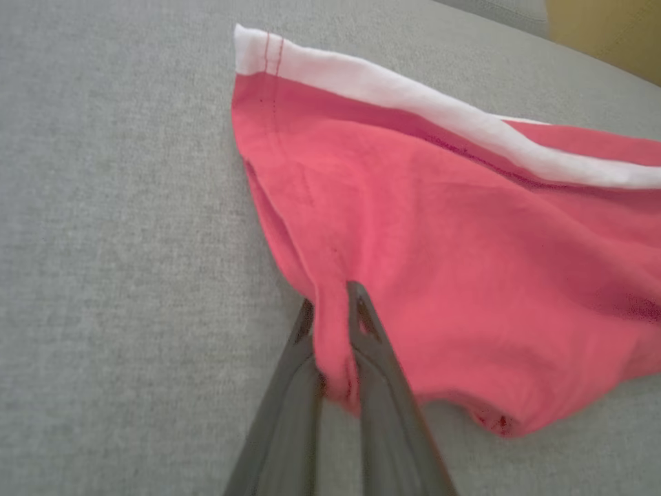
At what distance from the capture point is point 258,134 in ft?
0.466

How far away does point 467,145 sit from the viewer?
154 millimetres

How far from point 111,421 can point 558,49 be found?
0.438 meters

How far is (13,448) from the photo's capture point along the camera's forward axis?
0.085 m

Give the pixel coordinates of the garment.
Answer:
[481, 262]

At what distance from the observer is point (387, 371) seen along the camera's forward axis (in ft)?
0.229

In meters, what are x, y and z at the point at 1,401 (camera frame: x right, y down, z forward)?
(-0.092, 0.043, 0.088)

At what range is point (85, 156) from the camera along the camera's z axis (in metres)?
0.126

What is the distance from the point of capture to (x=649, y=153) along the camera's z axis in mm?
187

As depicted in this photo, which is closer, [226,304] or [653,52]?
[226,304]

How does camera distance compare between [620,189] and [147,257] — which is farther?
[620,189]

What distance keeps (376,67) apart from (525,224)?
9.0cm

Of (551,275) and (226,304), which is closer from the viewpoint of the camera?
(226,304)

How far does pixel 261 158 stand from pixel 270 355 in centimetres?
7.4

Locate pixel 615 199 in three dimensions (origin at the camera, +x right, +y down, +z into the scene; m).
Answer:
(0.154, -0.026, 0.175)

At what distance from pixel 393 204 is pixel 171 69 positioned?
0.396ft

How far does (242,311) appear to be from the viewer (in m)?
0.116

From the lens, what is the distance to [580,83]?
28.0 cm
